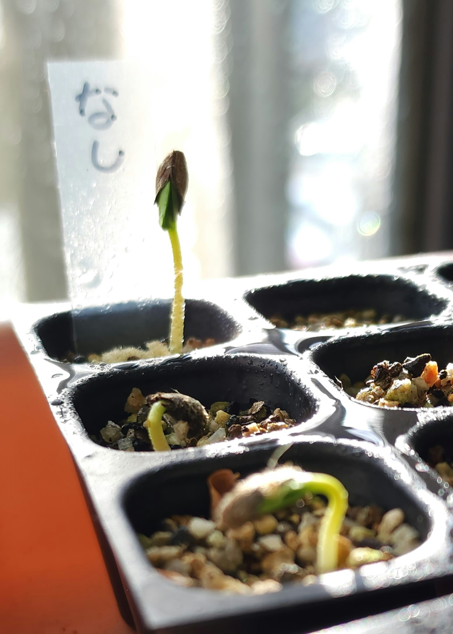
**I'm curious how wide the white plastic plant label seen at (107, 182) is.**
1.5 cm.

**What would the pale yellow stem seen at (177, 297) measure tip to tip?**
2.0 cm.

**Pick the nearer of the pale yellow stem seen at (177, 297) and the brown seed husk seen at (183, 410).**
The brown seed husk.

